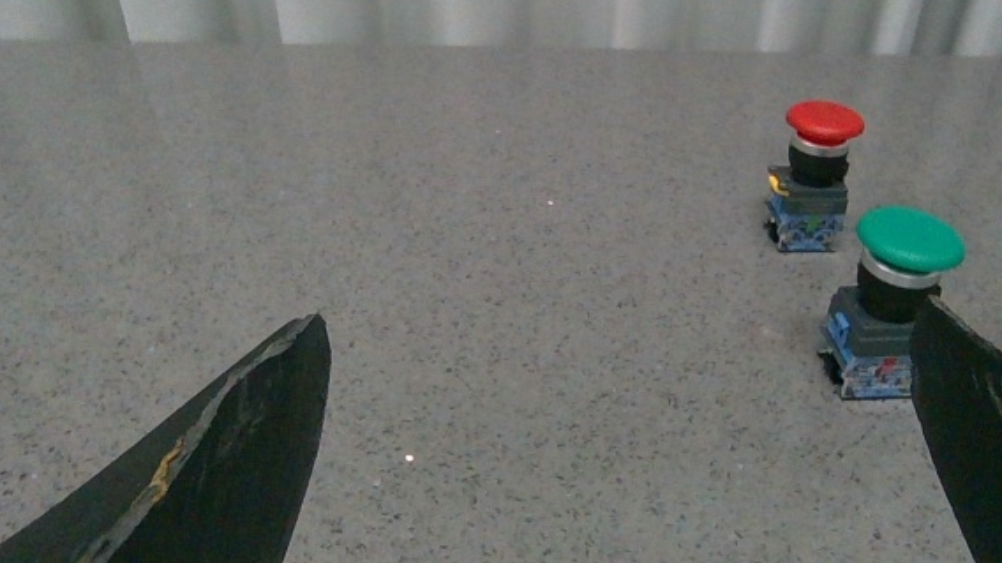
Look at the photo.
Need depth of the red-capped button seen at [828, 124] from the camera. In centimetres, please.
35.6 centimetres.

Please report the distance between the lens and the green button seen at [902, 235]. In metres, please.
0.273 metres.

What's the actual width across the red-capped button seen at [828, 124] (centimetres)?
3.5 centimetres.

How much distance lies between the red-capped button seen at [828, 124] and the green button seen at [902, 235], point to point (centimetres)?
9.7 centimetres.

